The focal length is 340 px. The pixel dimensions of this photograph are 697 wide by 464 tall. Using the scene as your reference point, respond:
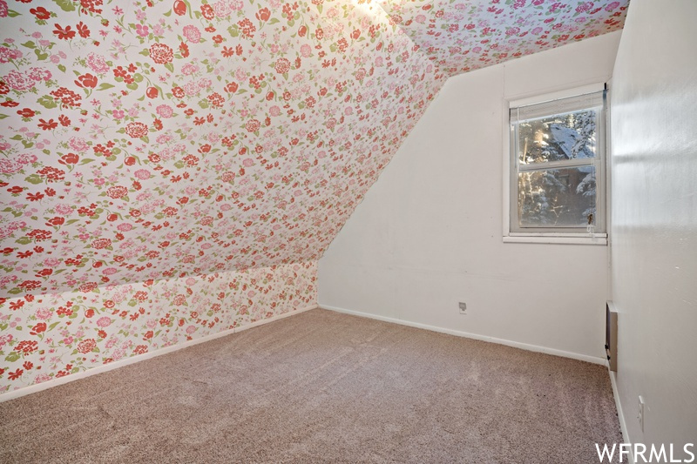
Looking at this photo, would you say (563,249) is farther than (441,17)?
Yes

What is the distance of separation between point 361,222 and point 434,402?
2.09m

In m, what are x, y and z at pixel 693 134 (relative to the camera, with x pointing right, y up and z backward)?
(0.70, 0.20, -0.70)

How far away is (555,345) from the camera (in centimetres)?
257

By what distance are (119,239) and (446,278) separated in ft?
8.32

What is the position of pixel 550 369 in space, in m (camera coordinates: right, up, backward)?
(1.36, -0.93, -2.32)

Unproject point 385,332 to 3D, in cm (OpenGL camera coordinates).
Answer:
(34, -93, -315)

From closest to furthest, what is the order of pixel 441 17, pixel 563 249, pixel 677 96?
pixel 677 96
pixel 441 17
pixel 563 249

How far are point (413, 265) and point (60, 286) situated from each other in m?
2.71

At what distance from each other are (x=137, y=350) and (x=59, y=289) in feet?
2.29

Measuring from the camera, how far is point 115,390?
83.3 inches

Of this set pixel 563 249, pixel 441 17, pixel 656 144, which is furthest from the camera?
pixel 563 249

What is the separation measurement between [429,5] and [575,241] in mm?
1871

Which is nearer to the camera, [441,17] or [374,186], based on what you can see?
[441,17]

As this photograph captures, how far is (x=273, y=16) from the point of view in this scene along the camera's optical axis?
5.63 feet

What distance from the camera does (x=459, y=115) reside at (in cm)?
297

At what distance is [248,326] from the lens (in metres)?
3.32

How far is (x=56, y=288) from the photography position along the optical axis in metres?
2.20

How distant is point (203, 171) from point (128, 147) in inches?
17.3

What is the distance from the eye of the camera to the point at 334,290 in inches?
156

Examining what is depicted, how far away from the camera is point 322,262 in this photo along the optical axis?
405 centimetres

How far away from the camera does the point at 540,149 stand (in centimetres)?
273

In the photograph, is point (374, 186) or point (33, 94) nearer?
point (33, 94)
